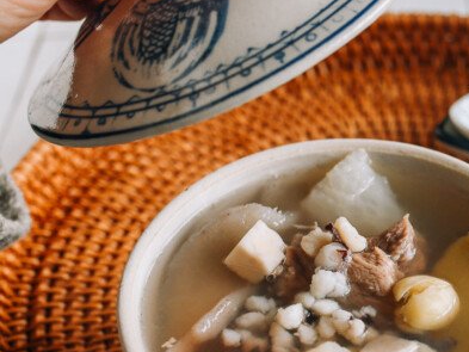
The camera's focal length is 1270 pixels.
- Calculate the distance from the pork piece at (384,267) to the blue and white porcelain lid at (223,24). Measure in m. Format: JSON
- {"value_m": 0.093}
